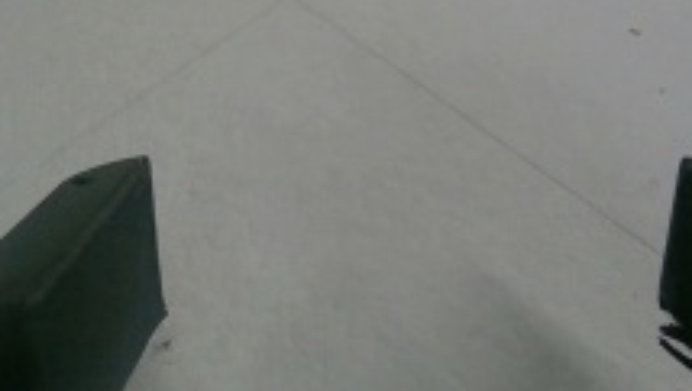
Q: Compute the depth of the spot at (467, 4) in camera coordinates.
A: 180 mm
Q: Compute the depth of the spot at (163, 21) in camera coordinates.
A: 172 mm
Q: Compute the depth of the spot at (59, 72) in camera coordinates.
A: 162 mm
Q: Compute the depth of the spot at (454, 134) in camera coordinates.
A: 158 mm
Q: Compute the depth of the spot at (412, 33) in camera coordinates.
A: 174 mm
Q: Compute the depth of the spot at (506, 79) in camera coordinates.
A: 167 mm
